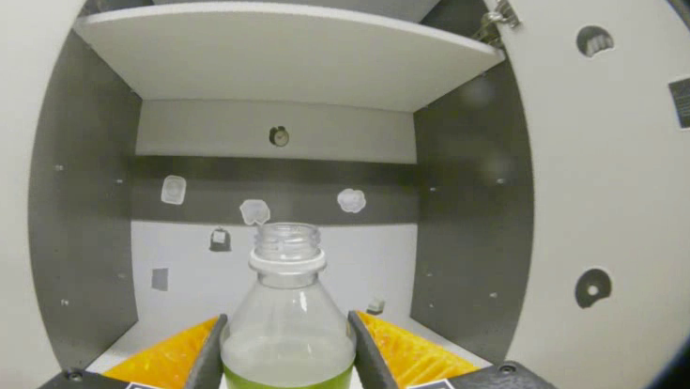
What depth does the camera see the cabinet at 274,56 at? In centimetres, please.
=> 31.8cm
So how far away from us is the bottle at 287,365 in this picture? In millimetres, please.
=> 93mm
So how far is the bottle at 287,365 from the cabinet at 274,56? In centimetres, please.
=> 34.9cm
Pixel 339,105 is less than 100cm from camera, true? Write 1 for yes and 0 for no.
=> 1
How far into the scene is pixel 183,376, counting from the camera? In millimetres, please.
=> 78mm
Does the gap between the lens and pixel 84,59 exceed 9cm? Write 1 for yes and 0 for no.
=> 1
